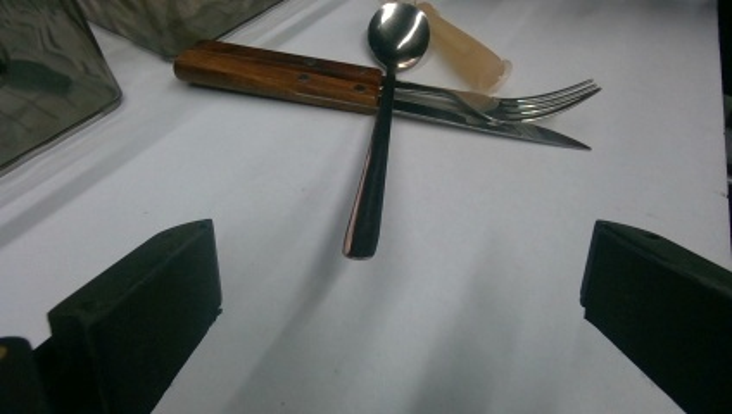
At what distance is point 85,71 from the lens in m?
0.156

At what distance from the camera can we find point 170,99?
18.1 cm

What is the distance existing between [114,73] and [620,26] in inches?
12.95

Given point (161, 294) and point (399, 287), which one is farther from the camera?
point (399, 287)

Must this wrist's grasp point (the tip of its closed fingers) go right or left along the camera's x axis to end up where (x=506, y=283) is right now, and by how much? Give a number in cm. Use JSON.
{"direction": "right", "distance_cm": 4.3}

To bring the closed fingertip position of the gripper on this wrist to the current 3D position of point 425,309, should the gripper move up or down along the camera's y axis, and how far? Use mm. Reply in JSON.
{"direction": "down", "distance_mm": 28}

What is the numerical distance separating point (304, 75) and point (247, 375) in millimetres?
135

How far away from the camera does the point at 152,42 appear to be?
19.3 cm

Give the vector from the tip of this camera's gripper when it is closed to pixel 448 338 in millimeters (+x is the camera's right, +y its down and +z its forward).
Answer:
(18, 37, 11)

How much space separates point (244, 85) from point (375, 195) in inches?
3.89

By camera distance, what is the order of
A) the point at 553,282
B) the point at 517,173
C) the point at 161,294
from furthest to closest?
the point at 517,173, the point at 553,282, the point at 161,294

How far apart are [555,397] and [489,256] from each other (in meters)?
0.051

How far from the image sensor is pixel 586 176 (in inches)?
6.94

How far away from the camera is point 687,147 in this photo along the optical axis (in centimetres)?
19.5

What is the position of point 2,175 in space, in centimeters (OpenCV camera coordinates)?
(-14.3, -1.3, 14.7)

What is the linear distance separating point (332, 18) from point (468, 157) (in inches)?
5.36

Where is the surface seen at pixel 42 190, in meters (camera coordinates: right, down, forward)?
(-0.126, -0.006, 0.145)

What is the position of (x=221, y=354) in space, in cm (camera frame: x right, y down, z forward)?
(-4.5, 4.6, 11.5)

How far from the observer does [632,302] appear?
2.77 inches

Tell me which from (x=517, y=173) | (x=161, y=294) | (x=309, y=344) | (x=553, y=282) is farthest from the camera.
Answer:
(x=517, y=173)

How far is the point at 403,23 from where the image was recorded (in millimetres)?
207

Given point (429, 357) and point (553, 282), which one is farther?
point (553, 282)

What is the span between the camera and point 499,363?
0.122m

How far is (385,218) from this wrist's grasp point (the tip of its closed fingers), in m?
0.038

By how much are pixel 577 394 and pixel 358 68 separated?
0.166m

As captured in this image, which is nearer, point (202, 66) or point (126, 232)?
point (126, 232)

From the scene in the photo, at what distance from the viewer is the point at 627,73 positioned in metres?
0.234
